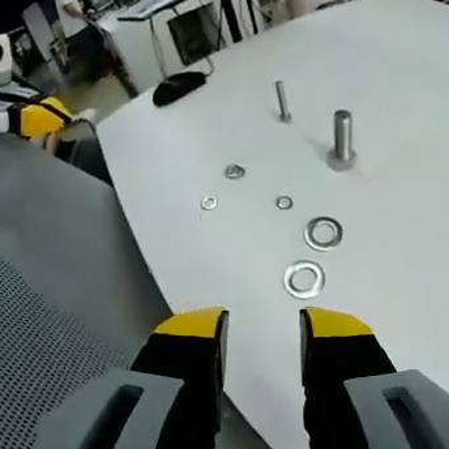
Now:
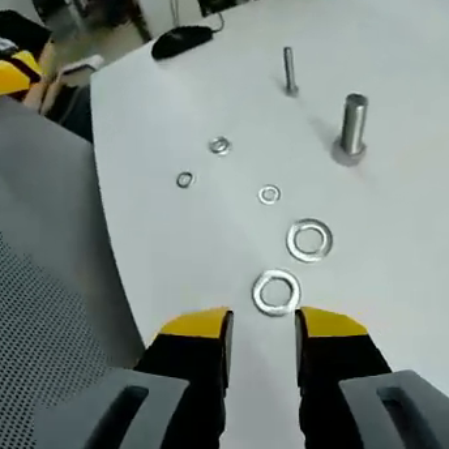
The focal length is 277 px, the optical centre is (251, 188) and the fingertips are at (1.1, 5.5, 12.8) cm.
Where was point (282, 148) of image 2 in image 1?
[286, 165]
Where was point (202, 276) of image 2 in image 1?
[239, 277]
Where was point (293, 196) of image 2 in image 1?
[303, 201]
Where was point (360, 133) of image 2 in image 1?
[350, 143]
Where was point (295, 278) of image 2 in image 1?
[317, 265]
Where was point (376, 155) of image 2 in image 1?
[367, 159]
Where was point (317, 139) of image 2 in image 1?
[314, 152]
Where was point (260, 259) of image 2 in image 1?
[285, 254]
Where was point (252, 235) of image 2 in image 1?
[275, 237]
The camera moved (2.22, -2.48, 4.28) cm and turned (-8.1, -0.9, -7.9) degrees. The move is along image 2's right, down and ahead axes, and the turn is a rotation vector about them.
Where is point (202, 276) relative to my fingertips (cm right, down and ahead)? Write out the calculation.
Same point in image 1: (239, 277)
Lens distortion: small
Without the rotation = (239, 277) rotated by (8.1, 0.9, 7.9) degrees = (235, 233)
Parallax in y = 233 − 276 = -43 px
Pixels from centre = 233 − 188 = 45 px
Depth = (focal length × move down − pixels from centre × move ahead) ÷ parallax = (277 × (-2.48) − 45 × 4.28) ÷ (-43) = (-686.96 − 192.6) ÷ (-43) = -879.56 ÷ (-43) = 20.5 cm
Right of the camera ≈ -3.7 cm
Down from the camera ≈ 6.8 cm
Offset = (right, down, depth) − fingertips = (-3.7, 6.8, 20.5) − (1.1, 5.5, 12.8) = (-4.8, 1.3, 7.7) cm
Is that point where the fingertips would close? no
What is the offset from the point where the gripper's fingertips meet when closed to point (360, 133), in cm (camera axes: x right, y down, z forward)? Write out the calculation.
Same point in image 1: (350, 143)
Lens distortion: too large to triangulate
Depth by eye ≈ 21.7 cm
Right of the camera ≈ 9.2 cm
Down from the camera ≈ -4.6 cm
Offset = (right, down, depth) − fingertips = (9.2, -4.6, 21.7) − (1.1, 5.5, 12.8) = (8.1, -10.1, 8.9) cm
Is that point where the fingertips would close? no
